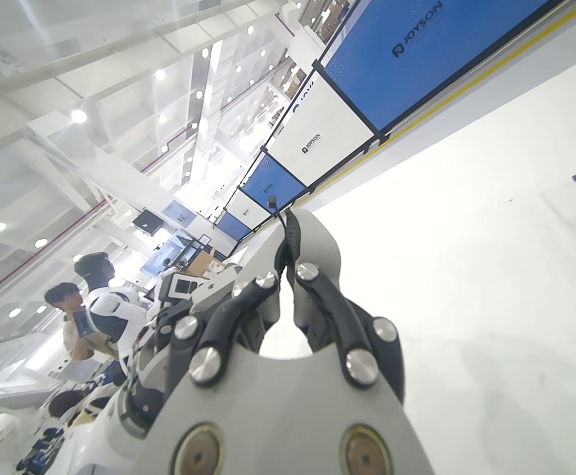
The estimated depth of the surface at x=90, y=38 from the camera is 253.8 cm.
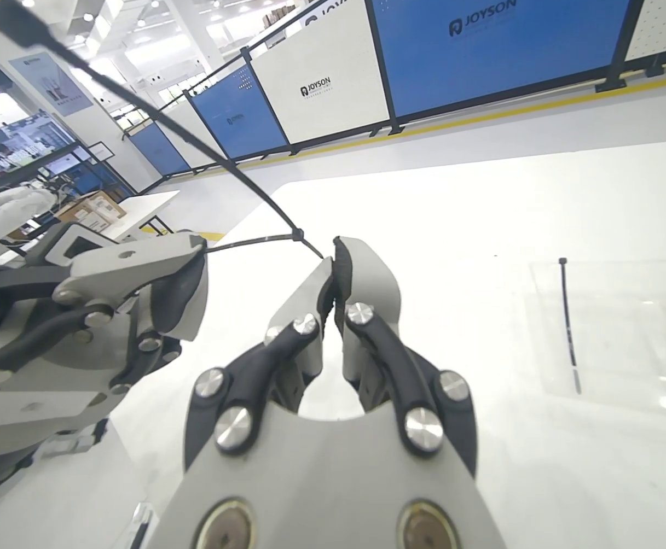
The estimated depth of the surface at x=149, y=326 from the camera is 12.4 cm.
